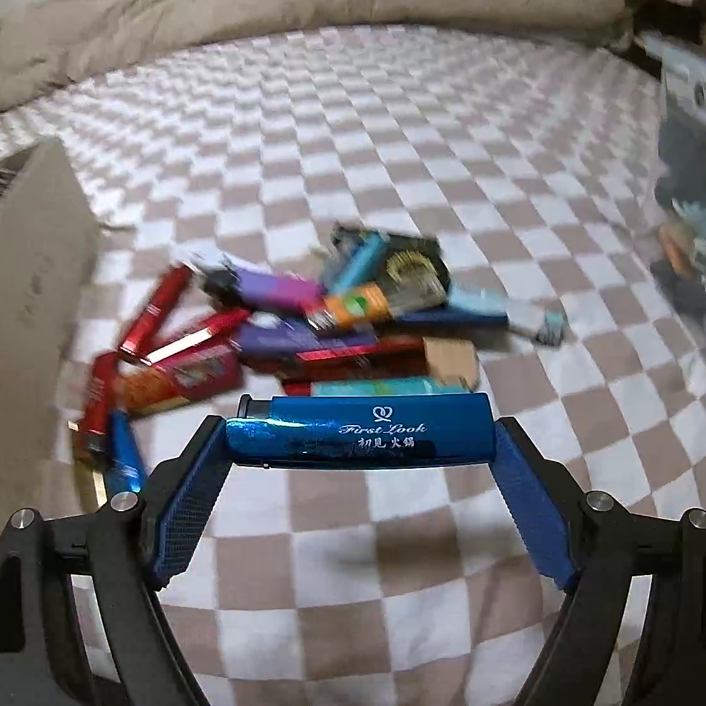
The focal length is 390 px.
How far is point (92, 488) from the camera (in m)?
0.164
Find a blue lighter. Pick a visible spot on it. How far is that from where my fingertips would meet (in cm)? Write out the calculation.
Where the fingertips would meet: pixel (365, 427), depth ≈ 12.9 cm
Blue lighter: pixel (413, 430), depth ≈ 10.8 cm
Ahead = object depth - fingertip depth = 10.8 - 12.9 = -2.1 cm
Right of the fingertips ≈ 1.3 cm
Down from the fingertips ≈ -0.5 cm
Straight-line distance = sqrt(ahead^2 + right^2 + down^2) = sqrt((-2.1)^2 + 1.3^2 + (-0.5)^2) = 2.5 cm
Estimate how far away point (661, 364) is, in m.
0.217
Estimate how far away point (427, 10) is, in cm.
69.5
